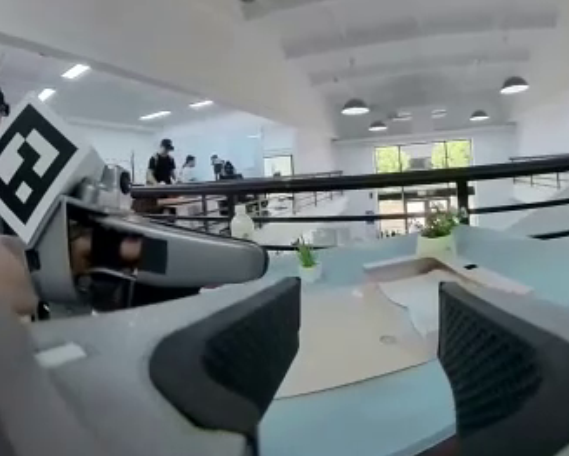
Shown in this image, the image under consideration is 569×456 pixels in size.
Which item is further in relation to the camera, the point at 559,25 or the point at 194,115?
the point at 194,115

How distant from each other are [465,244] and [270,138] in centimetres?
563.9

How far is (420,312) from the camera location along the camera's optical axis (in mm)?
493

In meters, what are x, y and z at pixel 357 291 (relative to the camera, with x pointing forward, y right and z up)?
(0.655, 0.173, -0.163)

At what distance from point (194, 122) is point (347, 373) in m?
6.778

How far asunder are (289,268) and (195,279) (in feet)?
2.383

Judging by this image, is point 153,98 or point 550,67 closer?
point 550,67

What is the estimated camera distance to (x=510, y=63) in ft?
11.955

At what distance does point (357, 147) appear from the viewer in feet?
22.277

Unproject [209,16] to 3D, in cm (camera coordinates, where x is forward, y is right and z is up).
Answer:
(315.0, -129.9, 290.6)

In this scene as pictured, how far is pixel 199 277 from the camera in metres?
0.169

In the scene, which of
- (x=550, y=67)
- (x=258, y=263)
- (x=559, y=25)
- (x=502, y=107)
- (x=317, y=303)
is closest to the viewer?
(x=258, y=263)

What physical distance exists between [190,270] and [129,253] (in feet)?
0.121

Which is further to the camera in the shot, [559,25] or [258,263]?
[559,25]

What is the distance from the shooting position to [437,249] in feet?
2.328

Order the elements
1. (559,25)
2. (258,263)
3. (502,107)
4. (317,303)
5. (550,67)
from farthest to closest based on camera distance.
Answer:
(502,107)
(550,67)
(559,25)
(317,303)
(258,263)

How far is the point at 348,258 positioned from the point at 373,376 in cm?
54.7

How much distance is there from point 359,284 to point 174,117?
6.722 m

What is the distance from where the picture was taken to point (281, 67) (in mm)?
4899

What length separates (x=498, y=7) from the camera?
2379 millimetres

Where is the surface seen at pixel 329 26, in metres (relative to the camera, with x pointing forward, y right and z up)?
(3.877, 0.623, 3.614)

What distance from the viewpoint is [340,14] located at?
3464 millimetres

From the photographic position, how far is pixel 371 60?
15.461 ft
